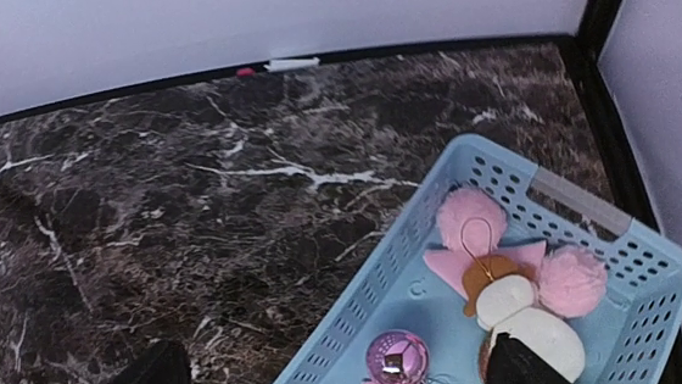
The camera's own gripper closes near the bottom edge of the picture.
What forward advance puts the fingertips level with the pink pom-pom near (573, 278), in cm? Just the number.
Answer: 13.4
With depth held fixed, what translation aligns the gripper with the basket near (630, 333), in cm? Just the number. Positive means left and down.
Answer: -22.8, 14.4
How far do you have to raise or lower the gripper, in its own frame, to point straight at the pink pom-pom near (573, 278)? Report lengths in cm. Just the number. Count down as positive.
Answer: 10.5
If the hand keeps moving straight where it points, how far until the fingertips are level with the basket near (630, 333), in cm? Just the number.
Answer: 10.2
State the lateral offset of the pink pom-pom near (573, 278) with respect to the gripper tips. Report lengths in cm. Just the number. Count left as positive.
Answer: -17.1
